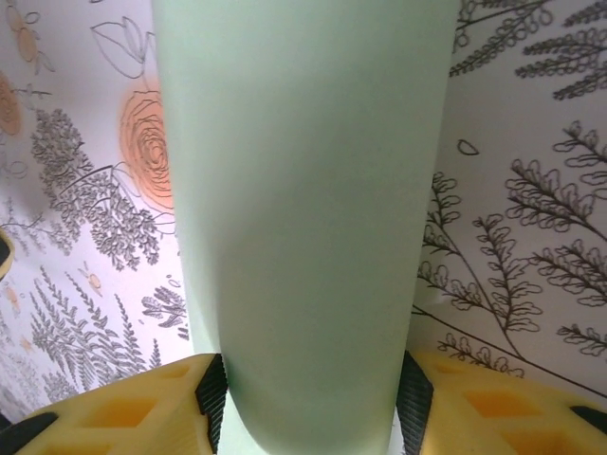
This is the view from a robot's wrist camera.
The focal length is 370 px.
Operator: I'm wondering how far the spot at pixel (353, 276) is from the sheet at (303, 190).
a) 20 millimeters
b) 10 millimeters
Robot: a) 20 millimeters
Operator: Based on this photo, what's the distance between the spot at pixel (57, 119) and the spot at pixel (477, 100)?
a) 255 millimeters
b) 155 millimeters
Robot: b) 155 millimeters
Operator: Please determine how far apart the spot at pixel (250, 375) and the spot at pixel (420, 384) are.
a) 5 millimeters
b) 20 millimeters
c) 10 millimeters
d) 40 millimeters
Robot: d) 40 millimeters
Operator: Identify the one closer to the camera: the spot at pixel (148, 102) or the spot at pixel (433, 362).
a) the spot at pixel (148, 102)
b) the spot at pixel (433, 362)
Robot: b) the spot at pixel (433, 362)
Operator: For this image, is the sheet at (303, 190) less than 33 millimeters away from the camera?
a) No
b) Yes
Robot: a) No
